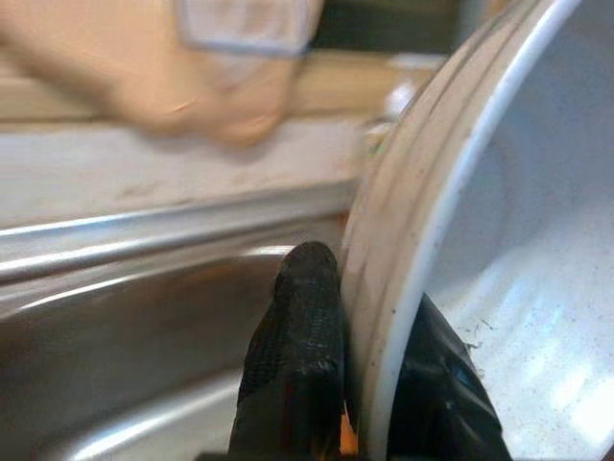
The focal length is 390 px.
1. How much more distant from the viewpoint is pixel (11, 128) than pixel (531, 267) (cm)?
Looks like 17.1cm.
2. Under 15cm from the camera, pixel (14, 226)?
No
3. Guess how far pixel (200, 159) is from the lens. Give it in cm.
Roughly 41.3cm from the viewpoint.
4. Pixel (66, 120) — depth (cm)?
About 34.2cm.
5. Between pixel (11, 128) and pixel (117, 134), what's the distance (cm)?
Roughly 8.0cm.
6. Please verify whether the lens is less than 20cm from pixel (199, 437).
No
7. What's the depth to pixel (117, 134) (cm)?
Close to 36.4cm.
